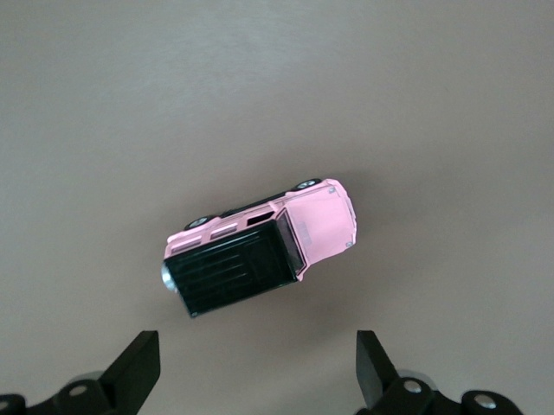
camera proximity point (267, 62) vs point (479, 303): point (267, 62)
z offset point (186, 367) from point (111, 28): 66 mm
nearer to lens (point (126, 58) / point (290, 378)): point (126, 58)
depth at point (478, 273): 266 mm
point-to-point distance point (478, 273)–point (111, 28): 315 mm
